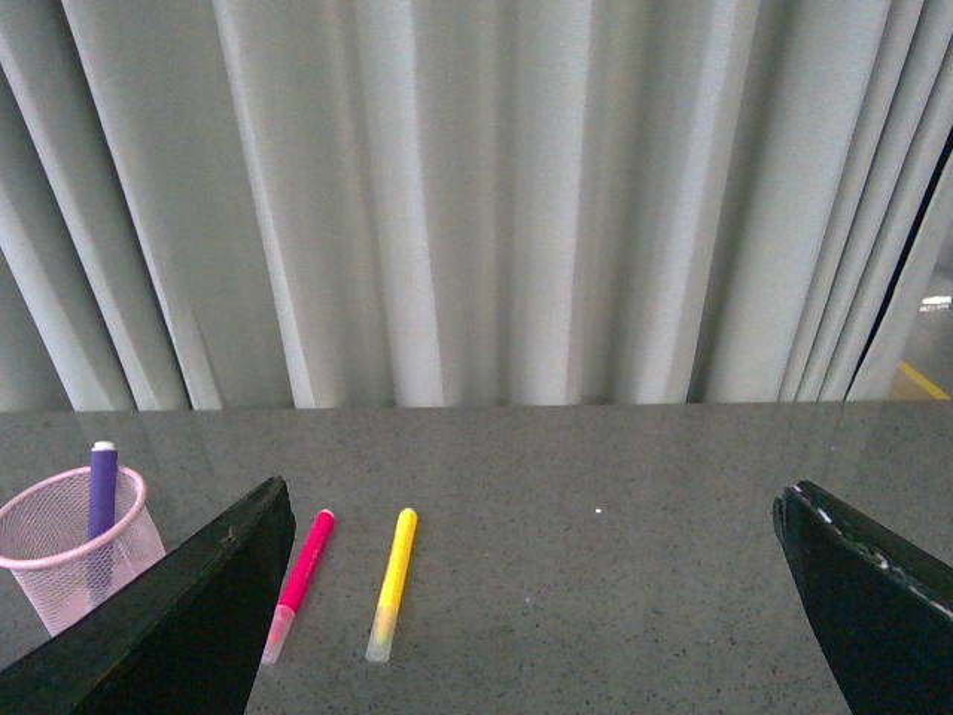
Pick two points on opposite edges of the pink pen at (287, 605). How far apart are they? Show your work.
True size ≈ 13.2 cm
Opposite edges: (263, 663), (329, 509)
Size in pixels = √((329 - 263)² + (663 - 509)²) = 168 px
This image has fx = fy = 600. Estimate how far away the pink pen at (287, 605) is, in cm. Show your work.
Distance = focal length · true size / size in pixels = 600 · 13.2 / 168 = 47.1 cm
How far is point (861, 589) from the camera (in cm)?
7.9
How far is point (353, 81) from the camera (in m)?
0.54
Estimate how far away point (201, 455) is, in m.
0.60
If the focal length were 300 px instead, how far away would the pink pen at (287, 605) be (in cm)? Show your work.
Distance = focal length · true size / size in pixels = 300 · 13.2 / 168 = 23.6 cm
